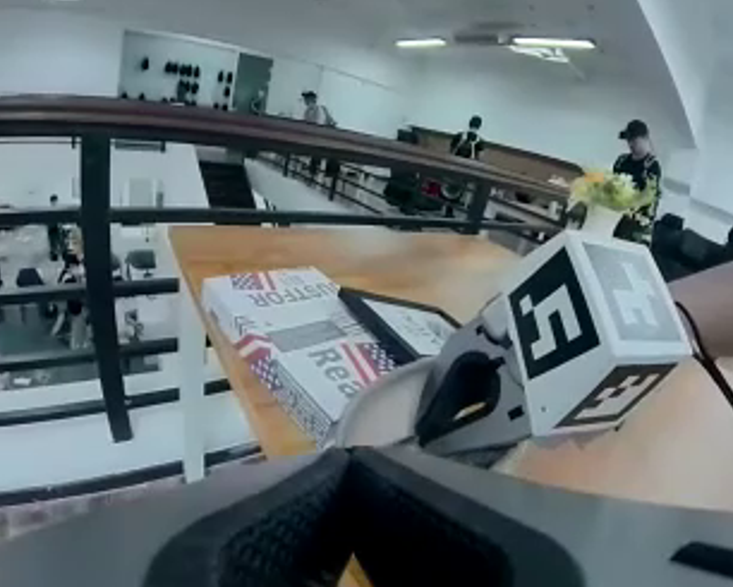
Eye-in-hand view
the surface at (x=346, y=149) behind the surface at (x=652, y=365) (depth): 78.5 cm
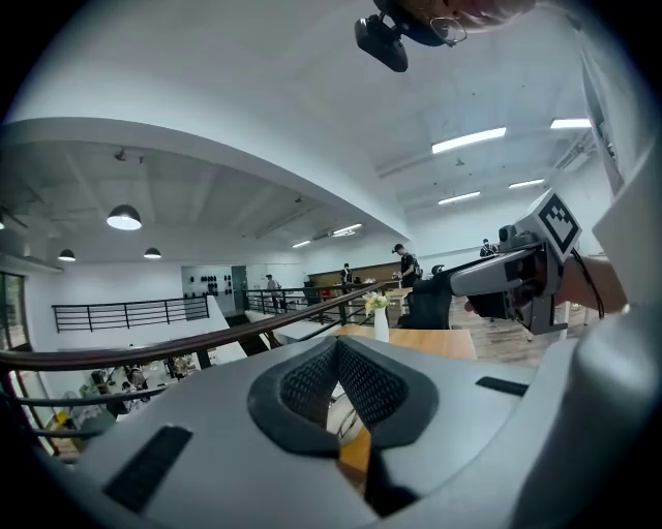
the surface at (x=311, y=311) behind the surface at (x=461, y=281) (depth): 116.5 cm
